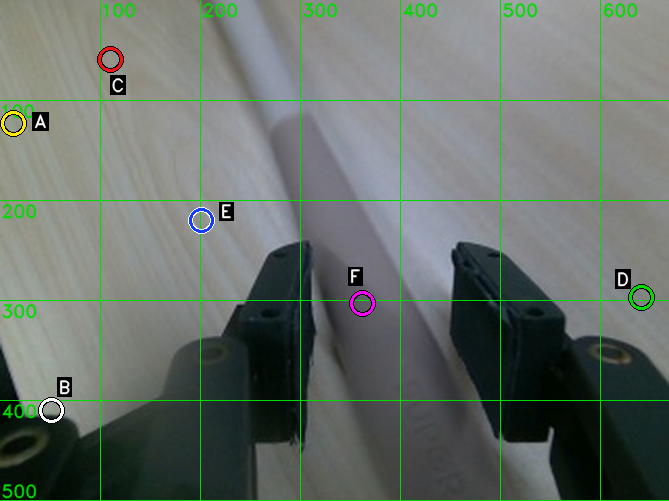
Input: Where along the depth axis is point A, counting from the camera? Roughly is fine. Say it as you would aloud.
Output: one hundred sixty-five millimetres
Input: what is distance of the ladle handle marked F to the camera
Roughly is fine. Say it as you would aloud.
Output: one hundred one millimetres
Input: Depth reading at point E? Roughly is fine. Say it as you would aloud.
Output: one hundred thirty-nine millimetres
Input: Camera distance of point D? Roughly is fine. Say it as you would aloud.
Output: one hundred fourteen millimetres
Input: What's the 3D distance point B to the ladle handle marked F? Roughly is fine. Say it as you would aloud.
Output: eighty-nine millimetres
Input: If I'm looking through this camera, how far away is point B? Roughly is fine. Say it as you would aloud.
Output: one hundred twenty-one millimetres
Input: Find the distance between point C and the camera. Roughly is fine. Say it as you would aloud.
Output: one hundred seventy-three millimetres
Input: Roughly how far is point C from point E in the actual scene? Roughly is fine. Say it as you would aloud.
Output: eighty-five millimetres
